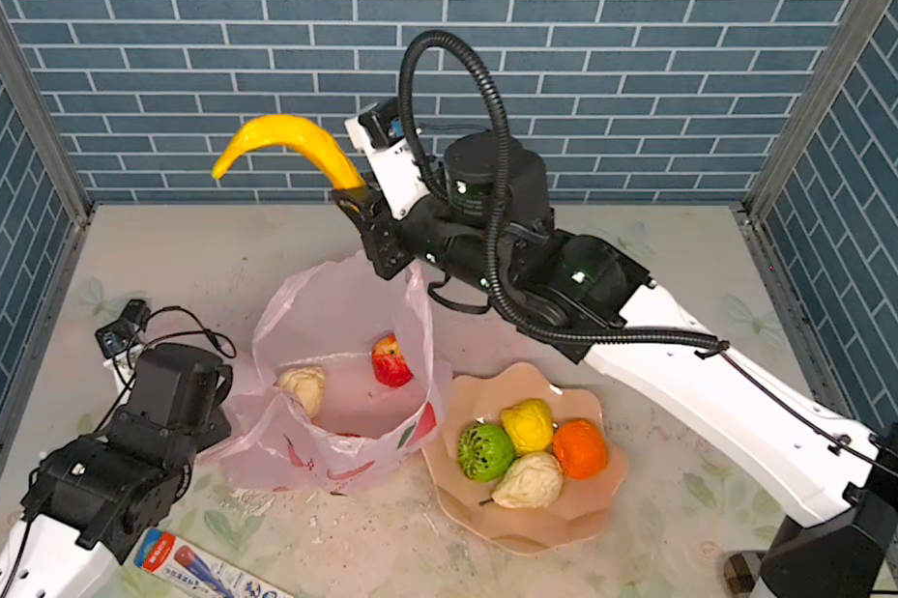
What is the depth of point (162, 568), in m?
0.83
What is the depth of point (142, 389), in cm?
55.5
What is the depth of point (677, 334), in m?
0.49
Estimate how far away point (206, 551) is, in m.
0.85
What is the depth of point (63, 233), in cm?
124.4
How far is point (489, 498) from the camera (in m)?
0.89
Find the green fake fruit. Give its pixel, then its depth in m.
(486, 453), 0.869 m
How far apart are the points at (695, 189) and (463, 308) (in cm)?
85.4
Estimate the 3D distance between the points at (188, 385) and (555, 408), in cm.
55.0
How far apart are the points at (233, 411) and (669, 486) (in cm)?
56.5
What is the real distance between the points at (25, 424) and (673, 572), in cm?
86.0
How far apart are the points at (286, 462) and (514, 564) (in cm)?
30.0
